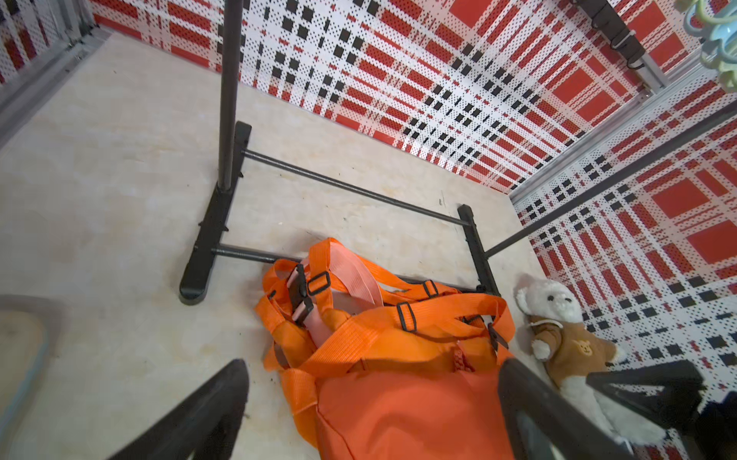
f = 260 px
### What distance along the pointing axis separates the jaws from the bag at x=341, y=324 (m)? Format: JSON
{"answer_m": 0.150}

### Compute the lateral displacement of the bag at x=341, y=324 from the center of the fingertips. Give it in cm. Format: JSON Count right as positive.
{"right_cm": -3.4}

